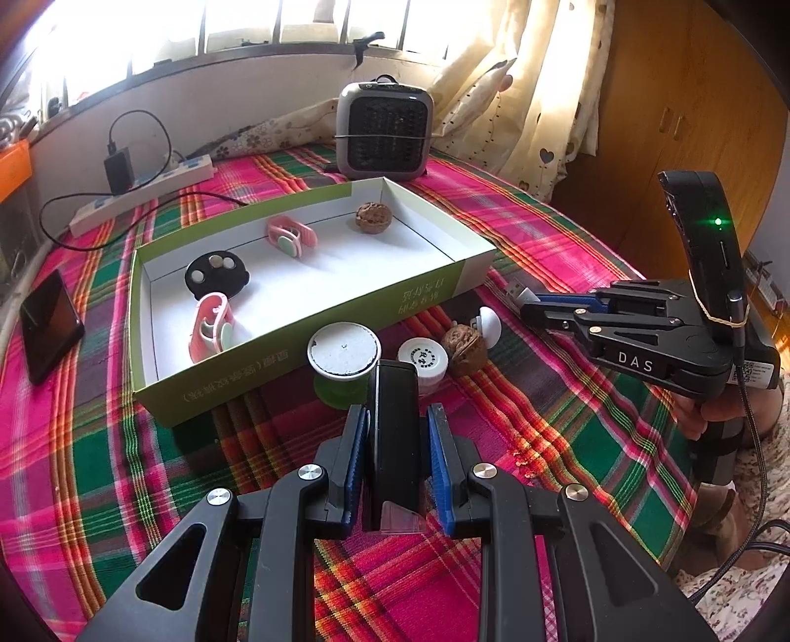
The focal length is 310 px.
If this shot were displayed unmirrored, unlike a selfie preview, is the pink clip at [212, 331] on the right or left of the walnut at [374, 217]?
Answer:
Left
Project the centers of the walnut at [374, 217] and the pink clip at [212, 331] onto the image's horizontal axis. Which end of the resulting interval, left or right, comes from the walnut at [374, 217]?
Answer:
Right
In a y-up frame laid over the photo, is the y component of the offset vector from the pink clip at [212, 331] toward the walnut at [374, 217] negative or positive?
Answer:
Positive
